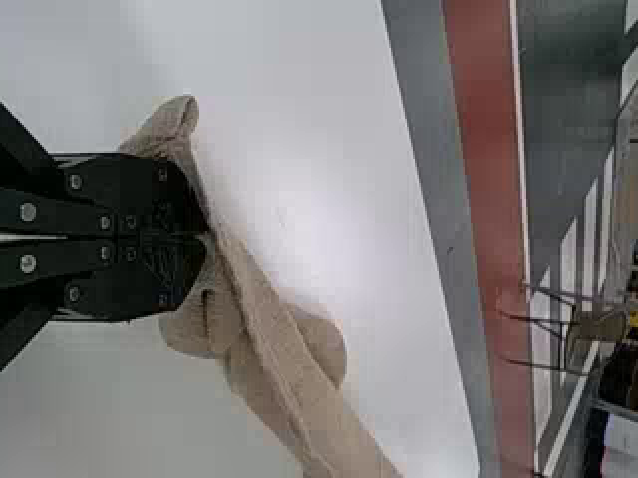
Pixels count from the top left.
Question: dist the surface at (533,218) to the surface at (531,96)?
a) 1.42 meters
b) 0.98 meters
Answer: b

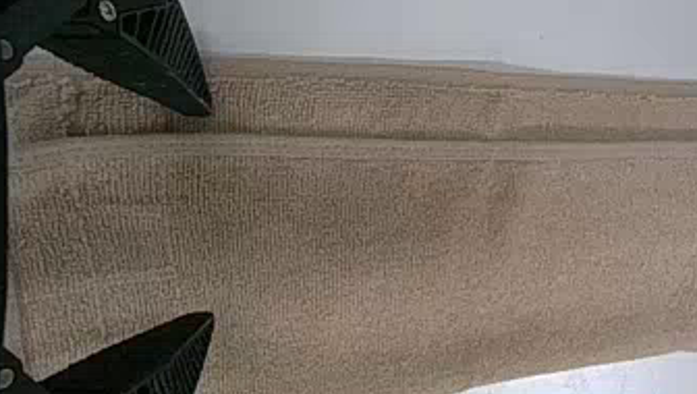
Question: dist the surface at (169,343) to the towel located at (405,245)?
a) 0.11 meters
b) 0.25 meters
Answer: a

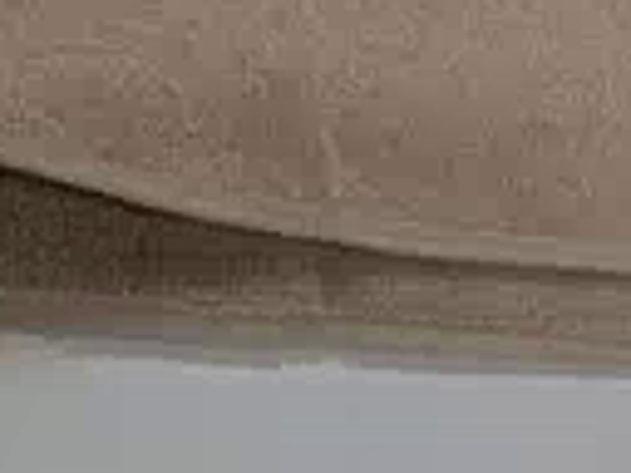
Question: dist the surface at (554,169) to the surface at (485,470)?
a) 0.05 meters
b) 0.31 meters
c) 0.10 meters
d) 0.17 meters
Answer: c

